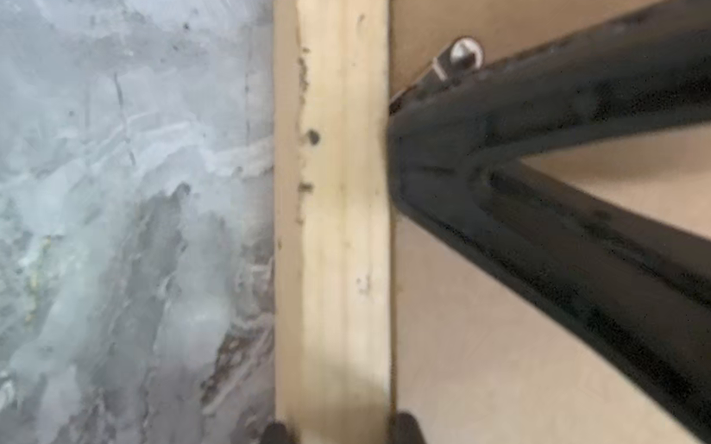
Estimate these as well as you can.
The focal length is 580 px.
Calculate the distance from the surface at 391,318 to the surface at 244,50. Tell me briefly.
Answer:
~0.05 m
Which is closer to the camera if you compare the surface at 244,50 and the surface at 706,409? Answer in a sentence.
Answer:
The surface at 706,409 is nearer.
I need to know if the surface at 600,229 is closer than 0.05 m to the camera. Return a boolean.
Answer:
False
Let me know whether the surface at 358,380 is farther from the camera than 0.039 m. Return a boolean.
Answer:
True
